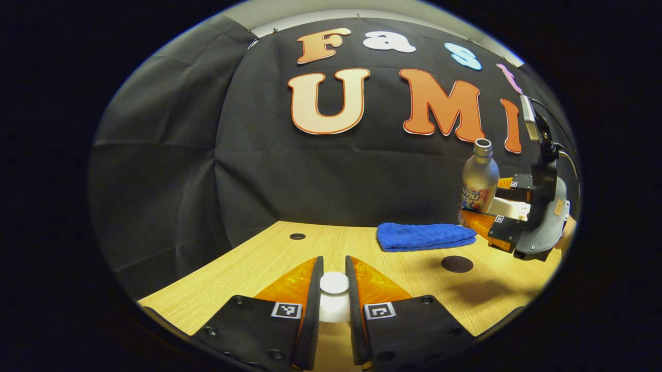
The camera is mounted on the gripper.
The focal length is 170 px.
From where this photo was taken, how far away is the white lid at (334,283), in inches? Return JSON. Answer: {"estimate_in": 3.9}
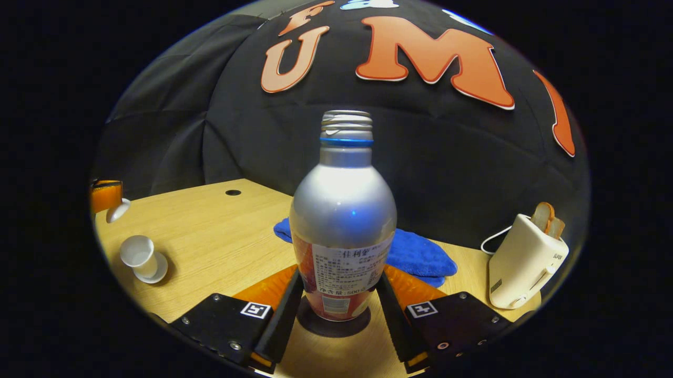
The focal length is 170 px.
From where this photo was taken, how far away is the folded blue cloth at (415,254), in inches? Return JSON. Answer: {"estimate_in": 9.0}
